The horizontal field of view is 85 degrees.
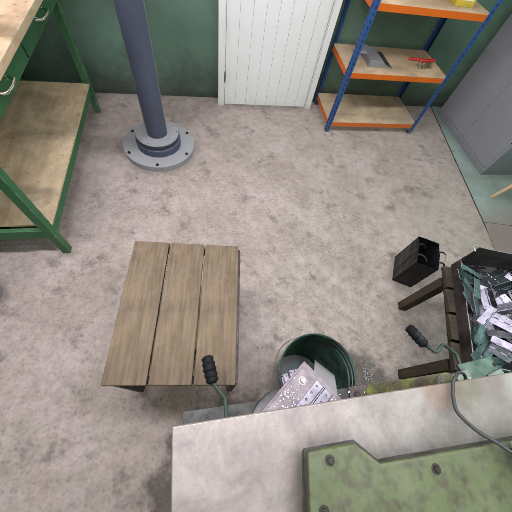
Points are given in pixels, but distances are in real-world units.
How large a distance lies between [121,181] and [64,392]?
54.30 inches

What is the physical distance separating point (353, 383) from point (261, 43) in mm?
2485

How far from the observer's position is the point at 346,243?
1987 millimetres

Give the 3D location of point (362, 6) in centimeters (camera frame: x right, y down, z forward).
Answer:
(83.2, -194.8, 215.5)

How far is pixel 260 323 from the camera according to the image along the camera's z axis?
162.7 centimetres

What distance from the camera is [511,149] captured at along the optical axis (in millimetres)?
2300

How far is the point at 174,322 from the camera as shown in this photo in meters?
1.06

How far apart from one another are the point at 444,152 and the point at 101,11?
3095 mm

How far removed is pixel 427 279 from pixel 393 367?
0.70 metres

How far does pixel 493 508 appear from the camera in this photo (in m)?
0.52

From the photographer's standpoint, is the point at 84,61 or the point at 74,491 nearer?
the point at 74,491

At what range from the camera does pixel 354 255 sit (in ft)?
6.38

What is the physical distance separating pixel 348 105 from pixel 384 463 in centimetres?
289.9

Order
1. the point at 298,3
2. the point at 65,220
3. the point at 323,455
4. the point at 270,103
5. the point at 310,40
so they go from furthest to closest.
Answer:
1. the point at 270,103
2. the point at 310,40
3. the point at 298,3
4. the point at 65,220
5. the point at 323,455

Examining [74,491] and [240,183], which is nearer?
[74,491]

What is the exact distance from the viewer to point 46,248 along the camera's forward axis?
1.69 meters

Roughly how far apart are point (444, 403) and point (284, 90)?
2681 millimetres

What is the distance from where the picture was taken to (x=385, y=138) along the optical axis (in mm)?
2650

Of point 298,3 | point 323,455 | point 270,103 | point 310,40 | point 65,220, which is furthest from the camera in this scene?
point 270,103

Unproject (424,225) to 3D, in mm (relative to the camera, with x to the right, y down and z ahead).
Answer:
(1322, -239, 2165)

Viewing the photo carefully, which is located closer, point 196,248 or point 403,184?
point 196,248

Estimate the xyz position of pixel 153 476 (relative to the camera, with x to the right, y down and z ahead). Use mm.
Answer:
(-457, 984, 1232)

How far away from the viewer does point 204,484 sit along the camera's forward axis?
1.727ft
